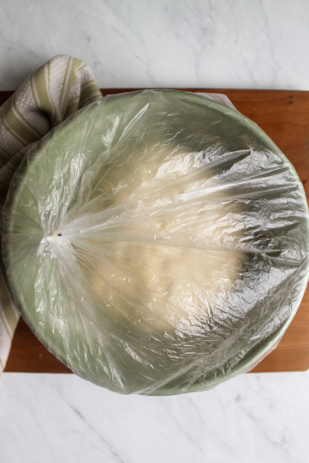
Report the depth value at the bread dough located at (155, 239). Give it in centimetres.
I'd say 38.2 cm.
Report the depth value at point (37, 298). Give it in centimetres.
I'd say 41.0 cm.
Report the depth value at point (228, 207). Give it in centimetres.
I'd say 39.3 cm.
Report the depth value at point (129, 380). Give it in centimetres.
I'd say 41.8 cm.
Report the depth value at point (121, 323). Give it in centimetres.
I'd say 40.1 cm.
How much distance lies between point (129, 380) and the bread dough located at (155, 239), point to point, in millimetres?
Straight line: 154 mm.
